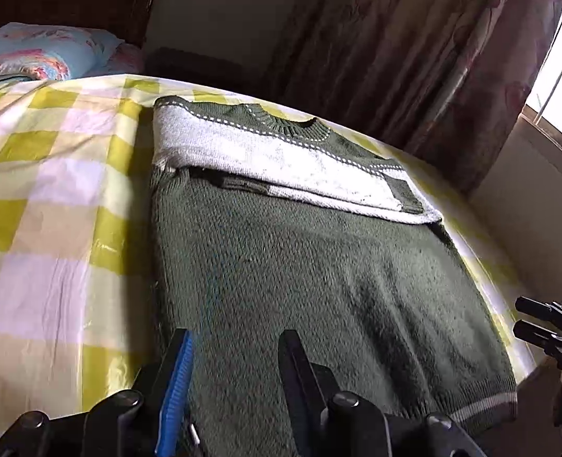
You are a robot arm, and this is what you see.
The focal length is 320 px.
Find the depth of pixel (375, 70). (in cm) 99.0 cm.
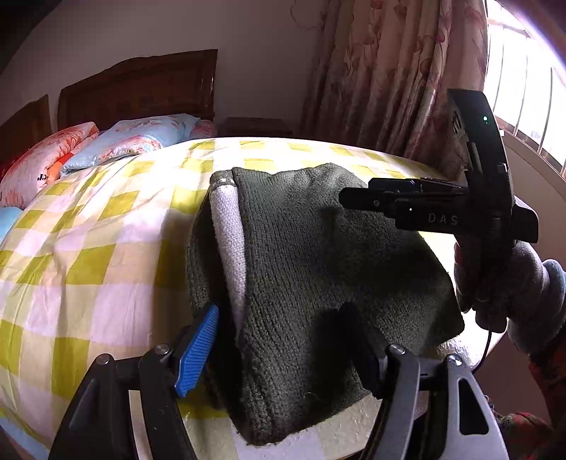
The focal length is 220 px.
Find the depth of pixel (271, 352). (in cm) 9.2 cm.
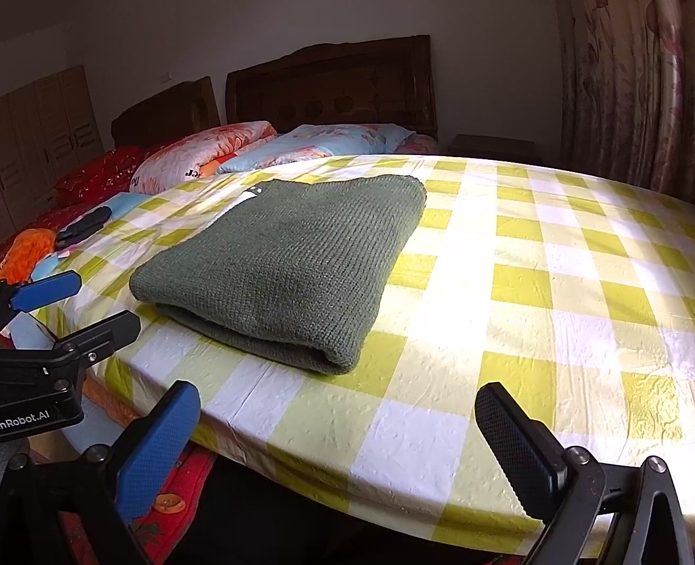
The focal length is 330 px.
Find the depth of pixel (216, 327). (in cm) 25.5 cm.
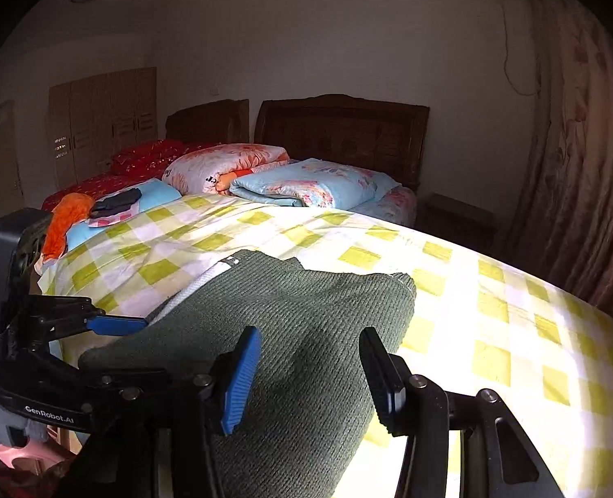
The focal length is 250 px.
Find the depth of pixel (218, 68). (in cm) 223.8 cm.
